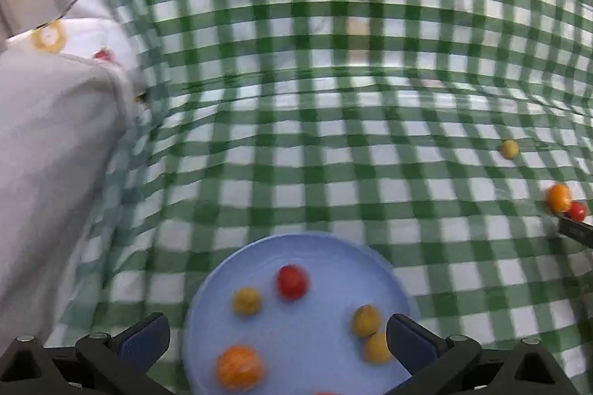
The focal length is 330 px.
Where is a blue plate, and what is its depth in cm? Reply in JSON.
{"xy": [310, 352], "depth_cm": 27.3}
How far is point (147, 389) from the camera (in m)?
0.067
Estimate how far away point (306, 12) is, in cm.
43.1
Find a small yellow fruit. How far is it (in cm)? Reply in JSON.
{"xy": [245, 299], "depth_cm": 28.8}
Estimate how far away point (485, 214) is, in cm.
33.7
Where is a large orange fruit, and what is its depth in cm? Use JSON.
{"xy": [240, 368], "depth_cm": 24.2}
